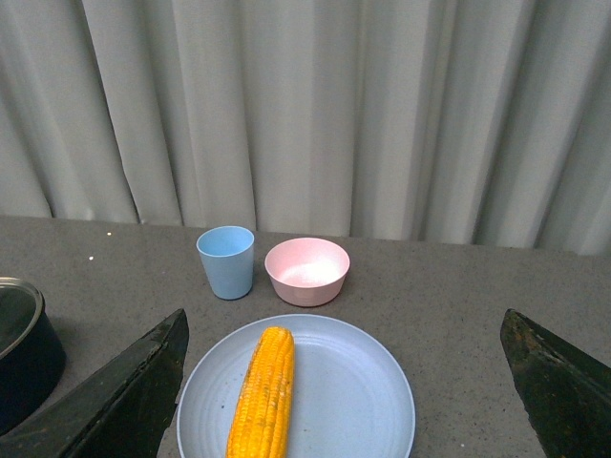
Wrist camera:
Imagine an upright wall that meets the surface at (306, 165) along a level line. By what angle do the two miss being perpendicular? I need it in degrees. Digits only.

87

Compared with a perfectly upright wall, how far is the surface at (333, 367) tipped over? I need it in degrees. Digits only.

88

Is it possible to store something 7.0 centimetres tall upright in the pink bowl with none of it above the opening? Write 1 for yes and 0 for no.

0

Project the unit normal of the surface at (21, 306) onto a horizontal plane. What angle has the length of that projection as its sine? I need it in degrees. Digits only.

69

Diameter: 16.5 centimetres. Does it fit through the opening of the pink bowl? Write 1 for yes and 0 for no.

0

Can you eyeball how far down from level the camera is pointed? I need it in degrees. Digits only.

30

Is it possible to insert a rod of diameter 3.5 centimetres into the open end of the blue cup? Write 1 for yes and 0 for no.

1

